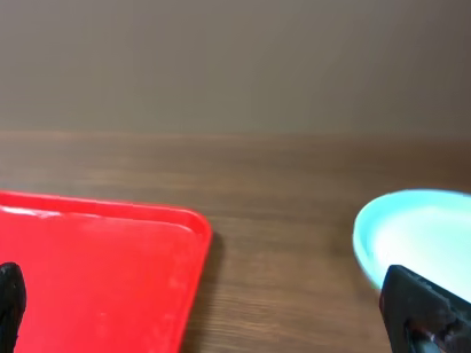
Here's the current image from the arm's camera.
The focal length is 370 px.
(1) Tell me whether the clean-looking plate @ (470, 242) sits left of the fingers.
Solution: no
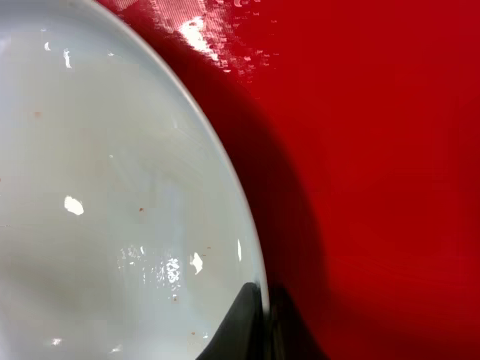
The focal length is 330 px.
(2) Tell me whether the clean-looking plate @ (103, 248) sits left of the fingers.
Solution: yes
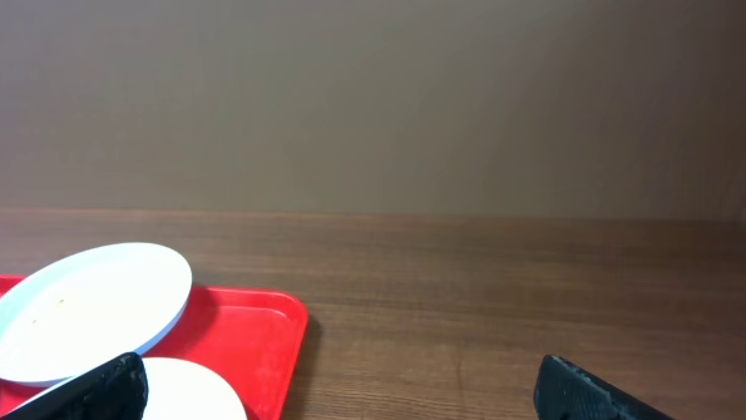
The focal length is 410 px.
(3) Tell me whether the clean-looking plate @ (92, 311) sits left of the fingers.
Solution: yes
